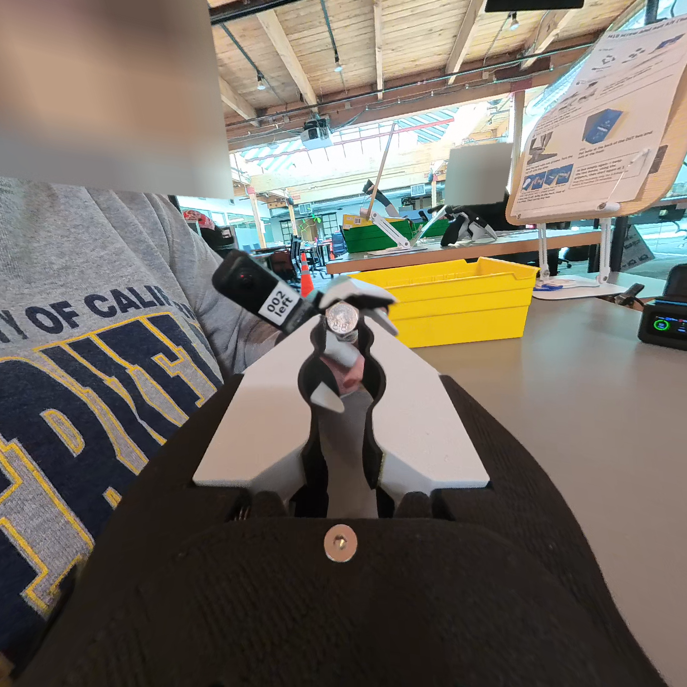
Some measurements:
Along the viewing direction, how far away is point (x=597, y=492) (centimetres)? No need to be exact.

19 cm

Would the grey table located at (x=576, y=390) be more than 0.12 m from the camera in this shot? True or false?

true

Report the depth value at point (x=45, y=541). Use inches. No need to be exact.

6 in

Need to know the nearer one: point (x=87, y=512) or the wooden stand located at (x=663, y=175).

point (x=87, y=512)

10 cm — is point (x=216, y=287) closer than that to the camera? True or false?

false

